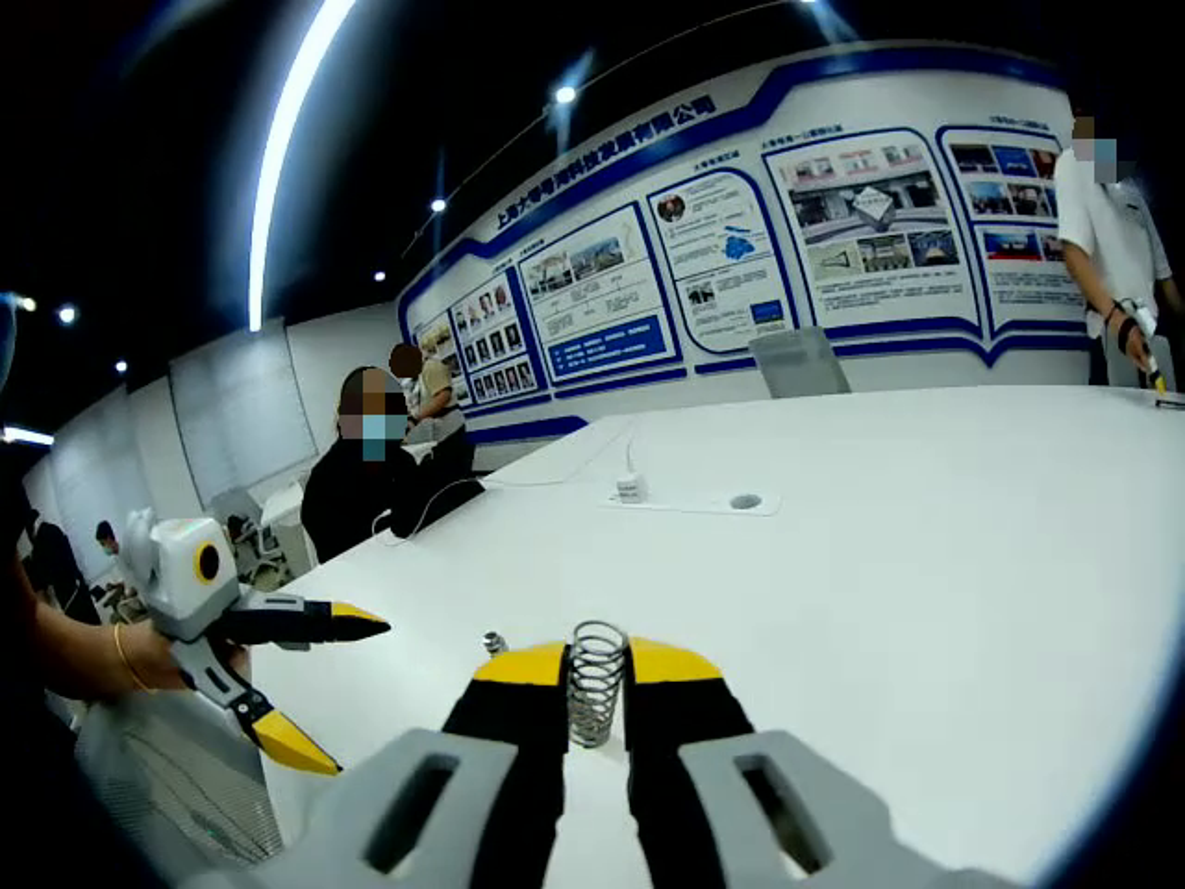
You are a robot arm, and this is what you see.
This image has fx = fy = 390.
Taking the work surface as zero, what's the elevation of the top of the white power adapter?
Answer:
4.0 centimetres
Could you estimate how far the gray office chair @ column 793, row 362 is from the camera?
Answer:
129.9 centimetres
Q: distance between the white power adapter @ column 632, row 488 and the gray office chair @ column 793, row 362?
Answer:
108.2 centimetres
